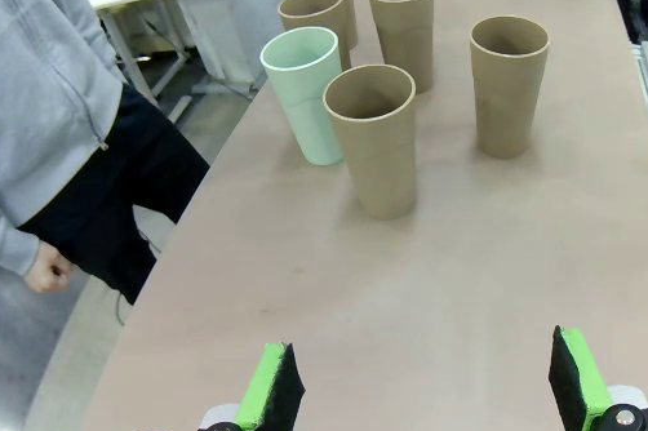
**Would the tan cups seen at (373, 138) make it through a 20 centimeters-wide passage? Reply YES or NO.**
YES.

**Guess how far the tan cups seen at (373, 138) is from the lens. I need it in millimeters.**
~423 millimeters.

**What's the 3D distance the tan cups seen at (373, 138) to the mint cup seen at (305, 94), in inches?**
~4.9 inches.

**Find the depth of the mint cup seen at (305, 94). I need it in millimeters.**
~500 millimeters.

